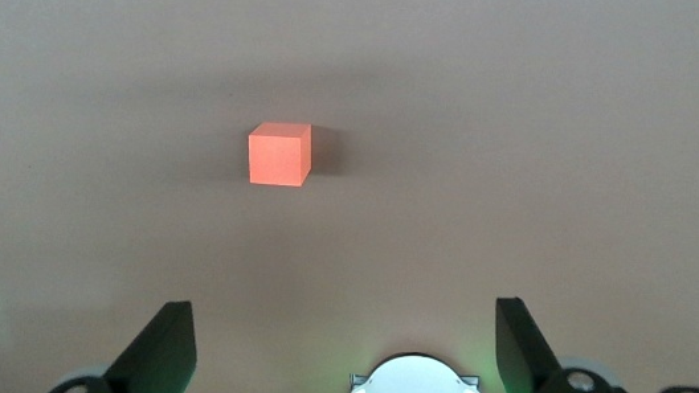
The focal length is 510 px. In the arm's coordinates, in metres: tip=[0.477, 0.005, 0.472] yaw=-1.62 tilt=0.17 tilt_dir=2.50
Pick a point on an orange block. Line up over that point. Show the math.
Orange block: pixel (279, 146)
Where the gripper would land: (403, 69)
Offset right in the picture ≈ -0.142 m
Offset up in the picture ≈ -0.080 m
Picture right, in the arm's axes = (cos(yaw), sin(yaw)) = (cos(-1.62), sin(-1.62)) = (-0.049, -0.999)
Picture up, in the arm's axes = (-sin(yaw), cos(yaw)) = (0.999, -0.049)
Move = offset right × picture right + offset up × picture up = -0.142 × (-0.049, -0.999) + (-0.080) × (0.999, -0.049) = (-0.073, 0.146) m
Target = tip + move = (0.477, 0.005) + (-0.073, 0.146) = (0.404, 0.151) m
Length of the move = √((-0.073)² + 0.146²) = 0.163 m
Already lined up (within 0.02 m)? 0.163 ≥ 0.02, so no
